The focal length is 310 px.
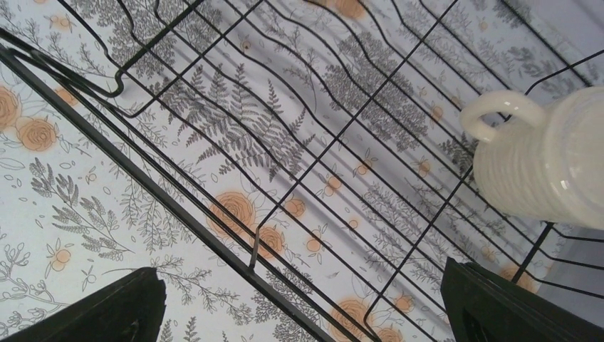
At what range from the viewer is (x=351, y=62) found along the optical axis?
30.5 centimetres

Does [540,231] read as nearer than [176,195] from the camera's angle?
No

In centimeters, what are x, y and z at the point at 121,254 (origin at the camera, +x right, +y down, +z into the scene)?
(-15.3, 6.8, 25.5)

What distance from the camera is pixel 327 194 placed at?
288 millimetres

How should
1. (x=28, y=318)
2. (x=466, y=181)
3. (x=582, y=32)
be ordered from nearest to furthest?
(x=28, y=318) < (x=466, y=181) < (x=582, y=32)

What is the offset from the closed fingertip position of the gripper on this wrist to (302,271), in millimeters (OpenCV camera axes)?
(-3, 55, 182)

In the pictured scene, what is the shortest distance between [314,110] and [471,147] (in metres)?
0.17

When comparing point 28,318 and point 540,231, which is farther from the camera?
point 540,231

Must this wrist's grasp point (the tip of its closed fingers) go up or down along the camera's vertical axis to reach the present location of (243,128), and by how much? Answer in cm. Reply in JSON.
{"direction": "up", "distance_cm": 7.5}

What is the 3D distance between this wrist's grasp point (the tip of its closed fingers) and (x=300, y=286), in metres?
0.19

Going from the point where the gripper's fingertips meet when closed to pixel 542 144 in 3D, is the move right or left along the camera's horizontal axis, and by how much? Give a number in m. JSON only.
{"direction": "right", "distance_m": 0.164}

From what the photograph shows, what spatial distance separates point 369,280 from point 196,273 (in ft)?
0.51

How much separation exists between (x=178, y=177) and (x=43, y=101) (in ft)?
0.42

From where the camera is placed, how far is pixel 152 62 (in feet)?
0.90

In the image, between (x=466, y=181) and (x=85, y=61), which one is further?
(x=466, y=181)

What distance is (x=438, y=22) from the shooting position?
0.32 meters

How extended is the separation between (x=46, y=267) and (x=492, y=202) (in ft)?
1.27

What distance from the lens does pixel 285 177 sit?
0.930ft

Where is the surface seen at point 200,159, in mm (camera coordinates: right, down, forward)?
(-92, -13, 273)

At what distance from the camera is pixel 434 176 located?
0.31 metres

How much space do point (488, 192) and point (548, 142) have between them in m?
0.08

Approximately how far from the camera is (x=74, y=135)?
25.9 centimetres

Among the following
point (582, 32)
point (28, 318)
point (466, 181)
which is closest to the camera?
point (28, 318)

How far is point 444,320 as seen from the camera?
0.962 feet

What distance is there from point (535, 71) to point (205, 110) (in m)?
0.36

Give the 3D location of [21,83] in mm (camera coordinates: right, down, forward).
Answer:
(-238, -76, 256)

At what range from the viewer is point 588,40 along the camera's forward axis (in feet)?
1.11
